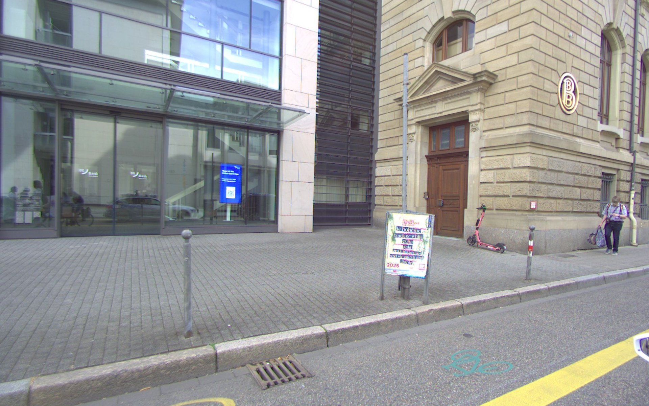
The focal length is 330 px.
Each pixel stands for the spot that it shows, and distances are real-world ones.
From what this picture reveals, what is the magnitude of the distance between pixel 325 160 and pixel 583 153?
28.9 feet

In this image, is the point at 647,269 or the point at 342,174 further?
the point at 342,174

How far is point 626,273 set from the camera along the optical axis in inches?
311

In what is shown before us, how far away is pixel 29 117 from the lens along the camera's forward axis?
21483mm

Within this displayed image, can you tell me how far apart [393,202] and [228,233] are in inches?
259

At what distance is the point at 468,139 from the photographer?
10.5 metres

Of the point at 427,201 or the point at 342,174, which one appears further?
the point at 342,174

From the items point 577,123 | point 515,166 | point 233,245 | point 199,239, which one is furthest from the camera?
point 577,123

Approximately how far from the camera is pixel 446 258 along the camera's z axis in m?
7.87

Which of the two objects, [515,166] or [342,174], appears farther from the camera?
[342,174]

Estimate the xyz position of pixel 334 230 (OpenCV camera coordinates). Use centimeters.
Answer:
(27, 85, 1197)

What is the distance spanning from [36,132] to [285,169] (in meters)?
21.0

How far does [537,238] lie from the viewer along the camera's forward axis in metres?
9.50

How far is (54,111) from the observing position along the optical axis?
8.31 metres

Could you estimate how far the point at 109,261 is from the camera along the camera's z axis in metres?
5.92

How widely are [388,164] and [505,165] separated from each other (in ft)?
15.3

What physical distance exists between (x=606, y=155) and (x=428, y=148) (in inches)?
242

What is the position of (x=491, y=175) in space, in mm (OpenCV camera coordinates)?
(5001, -884, 10080)

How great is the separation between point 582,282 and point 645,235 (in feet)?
34.5

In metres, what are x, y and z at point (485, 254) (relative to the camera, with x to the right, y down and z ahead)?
(4.00, 1.20, 8.42)

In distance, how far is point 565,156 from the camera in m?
10.4

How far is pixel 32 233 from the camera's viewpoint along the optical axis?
26.7 feet

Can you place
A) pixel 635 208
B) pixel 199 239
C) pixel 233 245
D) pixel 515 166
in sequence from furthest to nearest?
pixel 635 208
pixel 515 166
pixel 199 239
pixel 233 245
